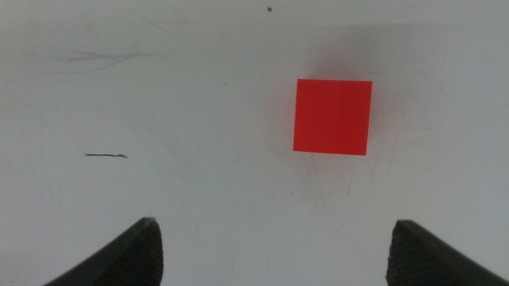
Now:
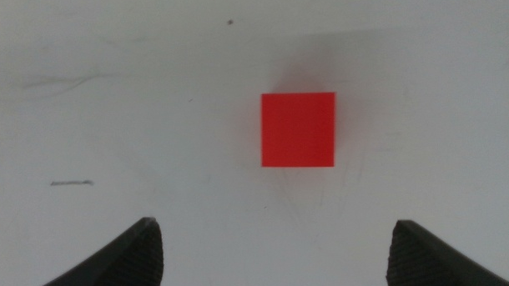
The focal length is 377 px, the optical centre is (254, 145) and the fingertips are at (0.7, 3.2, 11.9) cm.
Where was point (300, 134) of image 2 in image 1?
[334, 120]
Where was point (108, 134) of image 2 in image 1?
[144, 111]
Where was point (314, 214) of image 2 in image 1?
[340, 203]
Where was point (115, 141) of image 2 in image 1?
[150, 118]
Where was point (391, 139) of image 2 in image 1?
[424, 134]
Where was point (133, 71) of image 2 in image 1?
[172, 52]
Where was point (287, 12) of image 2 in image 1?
[327, 2]
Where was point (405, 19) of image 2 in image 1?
[445, 14]
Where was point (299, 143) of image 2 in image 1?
[333, 129]
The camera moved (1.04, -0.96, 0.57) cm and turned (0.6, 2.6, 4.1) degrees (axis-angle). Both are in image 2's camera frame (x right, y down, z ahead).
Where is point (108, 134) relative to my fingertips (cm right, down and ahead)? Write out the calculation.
Same point in image 1: (144, 111)
Lens distortion: small
Without the rotation = (144, 111) rotated by (-0.6, -2.6, -4.1) degrees = (123, 123)
Shift in x = 123 - 108 = 15 px
Pixels from centre = 123 - 254 = -131 px
Depth = (focal length × move right - pixels from centre × move ahead) / shift = (377 × 1.04 - (-131) × 0.57) / 15 = (392.08 - (-74.67)) / 15 = 466.75 / 15 = 31.1 cm
Right of the camera = (x - centre x) × depth / focal length = (108 - 254) × 31.1 / 377 = -12.0 cm
Down from the camera = (y - centre y) × depth / focal length = (134 - 145) × 31.1 / 377 = -0.9 cm
From the fingertips = (right, down, depth) - fingertips = (-12.0, -0.9, 31.1) - (0.7, 3.2, 11.9) = (-12.7, -4.1, 19.2) cm
Would closing now pinch that exact spot? no
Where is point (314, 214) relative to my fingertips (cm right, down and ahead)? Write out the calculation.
Same point in image 1: (340, 203)
Lens distortion: small
Without the rotation = (340, 203) rotated by (-0.6, -2.6, -4.1) degrees = (326, 201)
Shift in y = 201 - 214 = -13 px
Pixels from centre = 201 - 145 = 56 px
Depth = (focal length × move down - pixels from centre × move ahead) / shift = (377 × (-0.96) - 56 × 0.57) / (-13) = (-361.92 - 31.92) / (-13) = -393.84 / (-13) = 30.3 cm
Right of the camera = (x - centre x) × depth / focal length = (314 - 254) × 30.3 / 377 = 4.8 cm
Down from the camera = (y - centre y) × depth / focal length = (214 - 145) × 30.3 / 377 = 5.5 cm
From the fingertips = (right, down, depth) - fingertips = (4.8, 5.5, 30.3) - (0.7, 3.2, 11.9) = (4.1, 2.3, 18.4) cm
Would closing now pinch that exact spot? no
